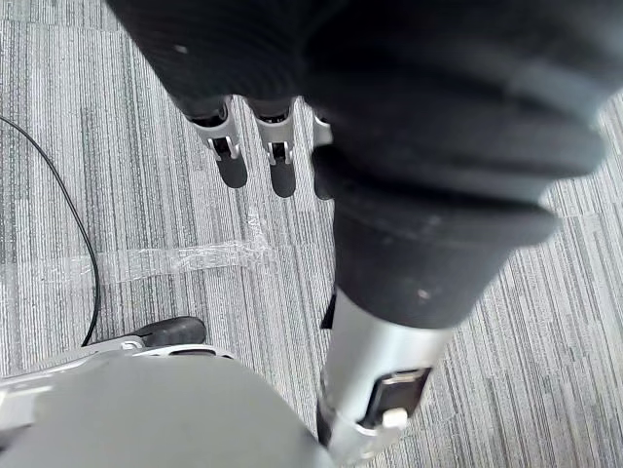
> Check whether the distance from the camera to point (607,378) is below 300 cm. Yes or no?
yes
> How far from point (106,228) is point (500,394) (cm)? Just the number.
102.5
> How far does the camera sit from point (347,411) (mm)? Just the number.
82
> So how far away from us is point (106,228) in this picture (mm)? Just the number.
526
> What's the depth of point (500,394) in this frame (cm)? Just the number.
81.6
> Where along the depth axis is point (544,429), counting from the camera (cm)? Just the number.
86.6
